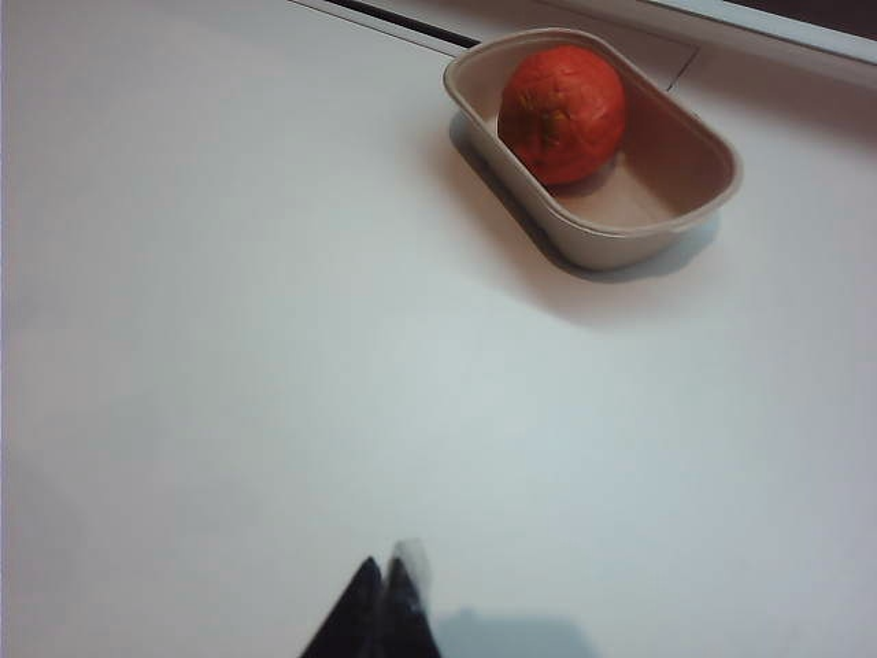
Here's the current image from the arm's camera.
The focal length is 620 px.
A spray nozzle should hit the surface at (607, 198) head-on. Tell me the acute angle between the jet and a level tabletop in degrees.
90
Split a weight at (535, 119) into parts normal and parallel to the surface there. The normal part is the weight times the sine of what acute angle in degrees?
29
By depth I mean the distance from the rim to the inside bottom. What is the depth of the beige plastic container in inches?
2
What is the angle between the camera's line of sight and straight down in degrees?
37
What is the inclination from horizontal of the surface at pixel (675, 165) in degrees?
74
